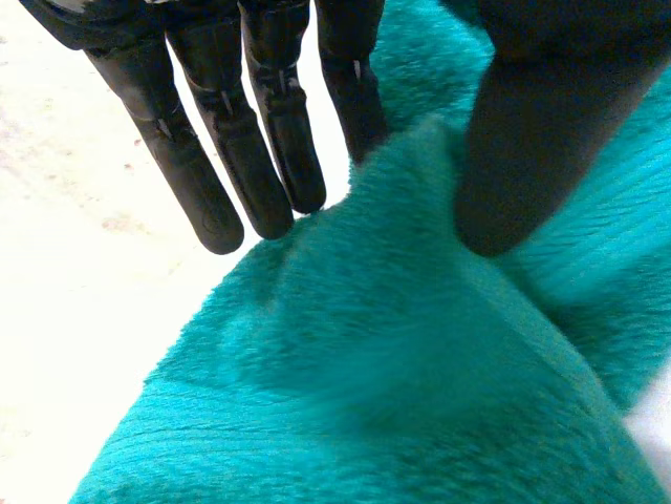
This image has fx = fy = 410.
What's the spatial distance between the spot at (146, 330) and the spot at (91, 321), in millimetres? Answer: ~127 millimetres
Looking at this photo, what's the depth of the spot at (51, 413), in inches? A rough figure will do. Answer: ~21 inches
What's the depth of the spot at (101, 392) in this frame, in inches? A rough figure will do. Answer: ~17 inches
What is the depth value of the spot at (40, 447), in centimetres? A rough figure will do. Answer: ~44 centimetres
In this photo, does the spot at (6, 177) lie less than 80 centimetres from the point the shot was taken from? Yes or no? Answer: Yes
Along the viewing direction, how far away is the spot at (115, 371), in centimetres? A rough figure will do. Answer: ~45 centimetres
